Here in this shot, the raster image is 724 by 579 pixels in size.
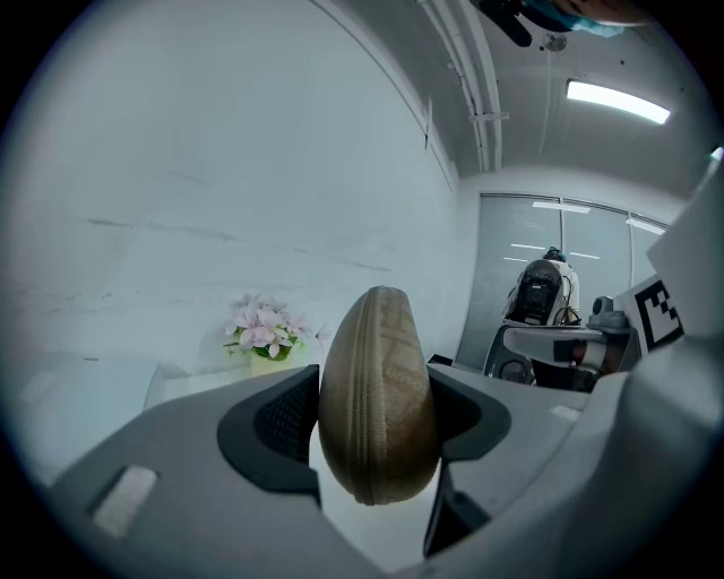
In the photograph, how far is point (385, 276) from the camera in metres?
0.792

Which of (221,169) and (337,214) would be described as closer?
(221,169)

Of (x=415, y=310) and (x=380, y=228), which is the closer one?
(x=380, y=228)

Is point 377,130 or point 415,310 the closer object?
point 377,130

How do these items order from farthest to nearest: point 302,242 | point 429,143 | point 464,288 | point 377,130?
point 464,288 → point 429,143 → point 377,130 → point 302,242

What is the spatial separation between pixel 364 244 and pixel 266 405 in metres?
0.625

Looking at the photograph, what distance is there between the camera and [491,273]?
1810 millimetres

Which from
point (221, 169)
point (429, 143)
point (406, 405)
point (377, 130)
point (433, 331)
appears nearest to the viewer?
point (406, 405)

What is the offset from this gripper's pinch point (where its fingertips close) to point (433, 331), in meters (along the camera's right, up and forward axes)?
(0.770, -0.432, 1.663)

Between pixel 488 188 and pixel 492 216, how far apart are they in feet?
1.332

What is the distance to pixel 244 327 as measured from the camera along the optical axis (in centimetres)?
26.8

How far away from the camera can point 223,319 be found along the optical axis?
31.2cm

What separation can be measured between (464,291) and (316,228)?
2.057 metres

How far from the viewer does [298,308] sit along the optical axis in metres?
0.462

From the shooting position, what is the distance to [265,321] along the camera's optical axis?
0.288 metres

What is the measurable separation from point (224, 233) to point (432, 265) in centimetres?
136.2

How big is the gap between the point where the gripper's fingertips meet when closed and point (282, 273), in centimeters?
38.0

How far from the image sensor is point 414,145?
0.847m

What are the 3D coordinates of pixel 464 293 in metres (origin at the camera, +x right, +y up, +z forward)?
(1.265, -0.068, 1.957)

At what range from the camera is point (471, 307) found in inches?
76.60

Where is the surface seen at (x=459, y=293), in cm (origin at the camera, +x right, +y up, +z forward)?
(121.5, -6.8, 198.3)

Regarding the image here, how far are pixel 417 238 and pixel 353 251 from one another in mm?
597

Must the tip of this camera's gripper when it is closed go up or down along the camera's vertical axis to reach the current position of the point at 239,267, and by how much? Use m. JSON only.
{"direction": "up", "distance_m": 0.099}

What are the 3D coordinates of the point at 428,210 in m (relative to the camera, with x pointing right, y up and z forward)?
(0.463, 0.552, 1.115)

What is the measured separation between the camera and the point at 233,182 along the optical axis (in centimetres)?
27.5

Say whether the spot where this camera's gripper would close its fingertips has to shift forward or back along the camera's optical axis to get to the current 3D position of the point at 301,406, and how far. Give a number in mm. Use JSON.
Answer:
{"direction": "back", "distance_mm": 24}

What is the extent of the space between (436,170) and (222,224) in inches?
60.11
